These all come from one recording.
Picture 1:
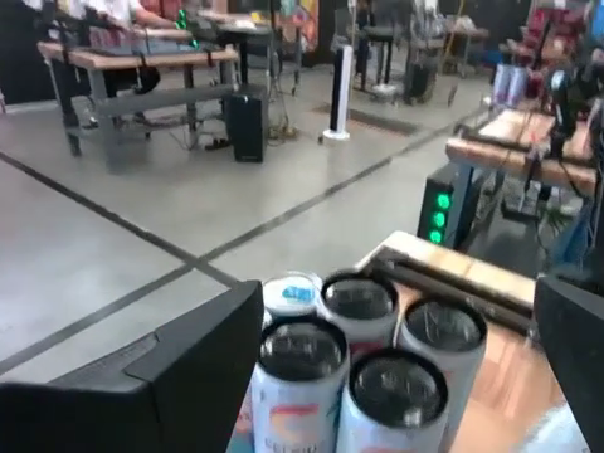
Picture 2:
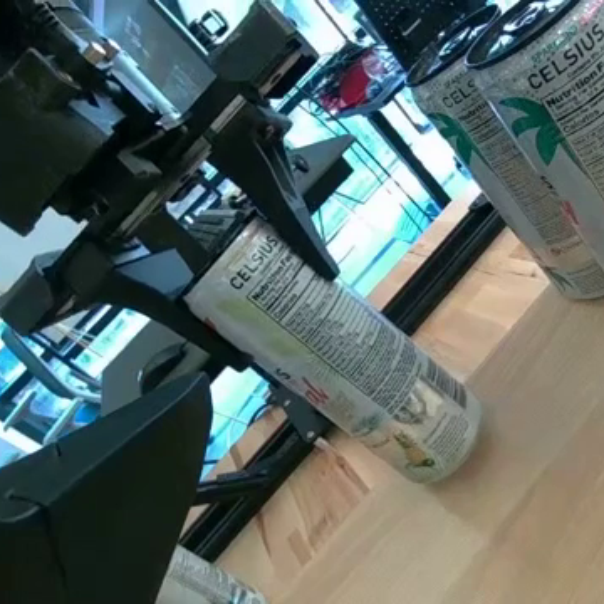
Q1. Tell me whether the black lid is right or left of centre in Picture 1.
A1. right

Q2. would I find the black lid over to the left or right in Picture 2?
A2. right

